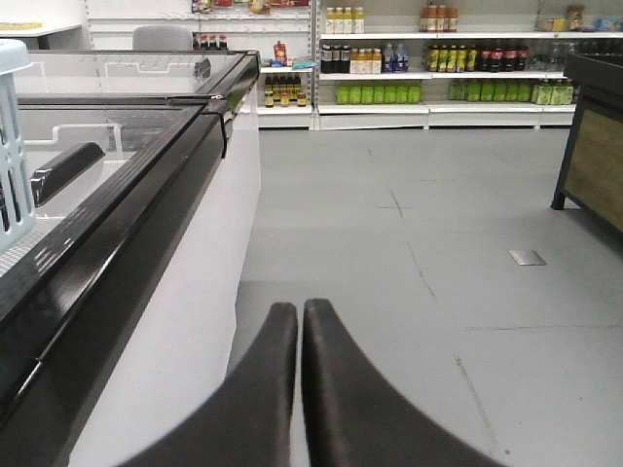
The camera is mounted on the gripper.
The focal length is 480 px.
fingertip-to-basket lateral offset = Left by 22 cm.
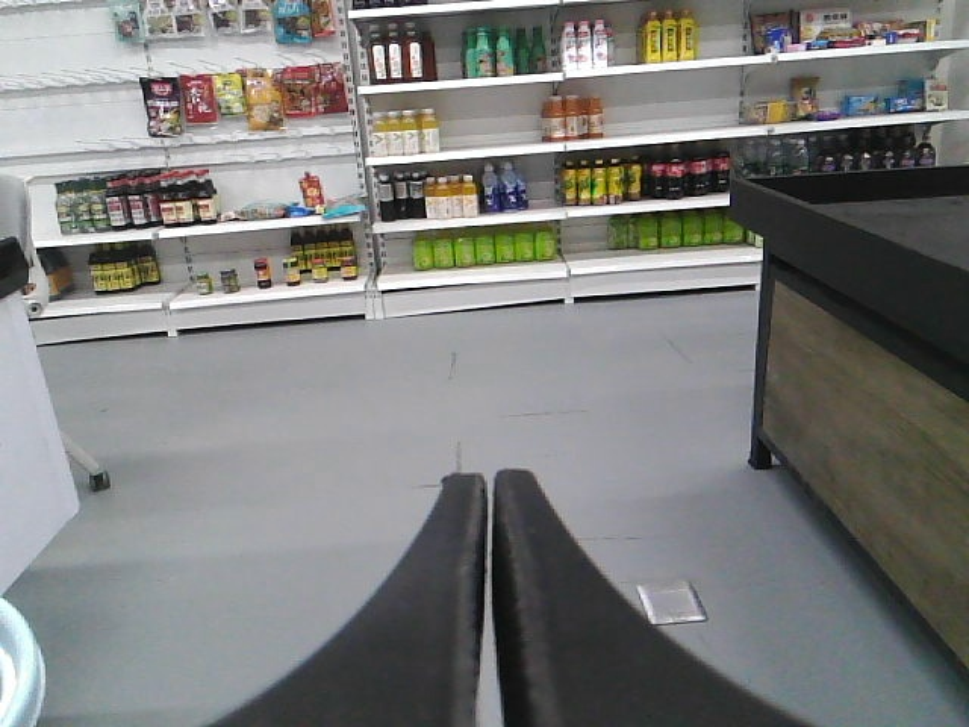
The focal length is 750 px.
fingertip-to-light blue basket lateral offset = Left by 19 cm.
